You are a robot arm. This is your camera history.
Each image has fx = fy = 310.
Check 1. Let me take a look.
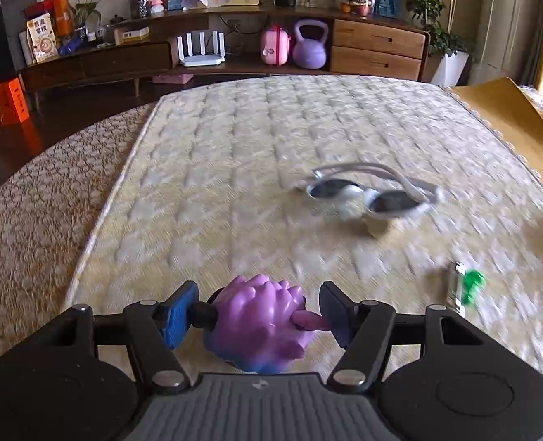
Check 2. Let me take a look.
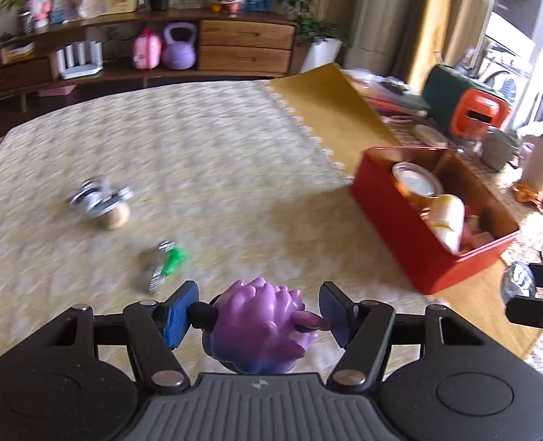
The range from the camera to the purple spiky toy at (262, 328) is 4.6 inches.
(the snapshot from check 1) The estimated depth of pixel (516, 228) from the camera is 9.5 inches.
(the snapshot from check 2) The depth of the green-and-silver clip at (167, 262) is 10.6 inches.
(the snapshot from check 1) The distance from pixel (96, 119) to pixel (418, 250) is 66.3 inches.
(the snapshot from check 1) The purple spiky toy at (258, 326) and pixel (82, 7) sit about 89.8 inches from each other.
